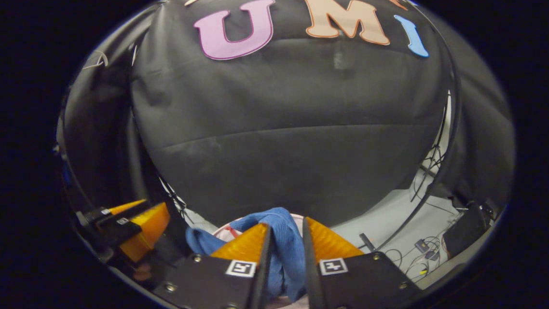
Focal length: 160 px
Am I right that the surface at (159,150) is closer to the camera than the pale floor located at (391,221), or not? Yes
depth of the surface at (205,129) 0.483 m
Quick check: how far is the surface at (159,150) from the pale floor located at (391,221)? 1.378 m
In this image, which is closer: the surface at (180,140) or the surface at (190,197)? The surface at (180,140)
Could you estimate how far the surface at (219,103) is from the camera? 0.445 m
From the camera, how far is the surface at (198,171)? 0.544 m
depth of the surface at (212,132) 0.484 m
